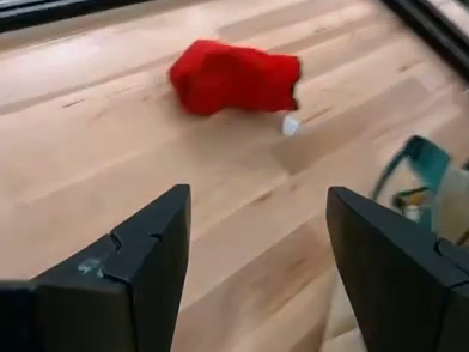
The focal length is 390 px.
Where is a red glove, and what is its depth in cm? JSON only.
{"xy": [235, 78], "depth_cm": 37.6}
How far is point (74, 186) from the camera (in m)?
0.33
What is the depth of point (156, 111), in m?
0.39
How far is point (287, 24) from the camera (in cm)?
53.4
